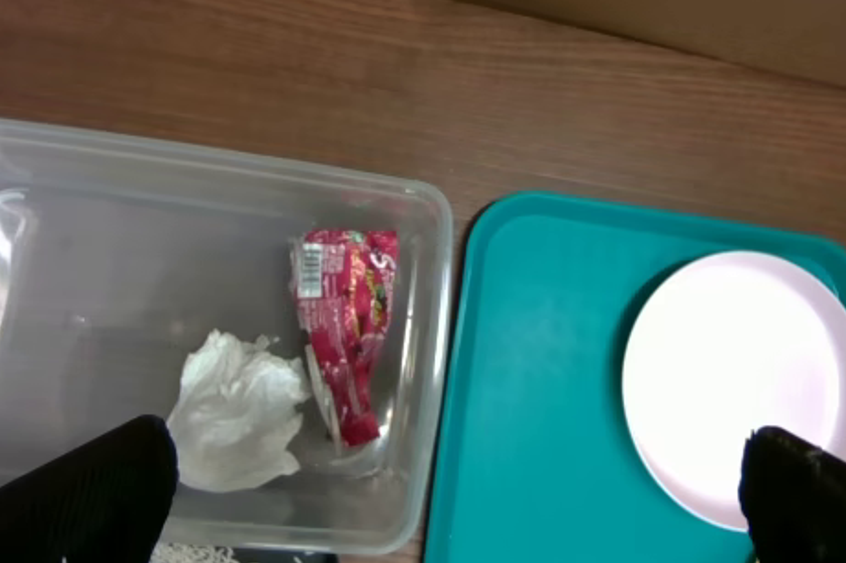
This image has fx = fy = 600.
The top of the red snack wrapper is 0.047m above the table.
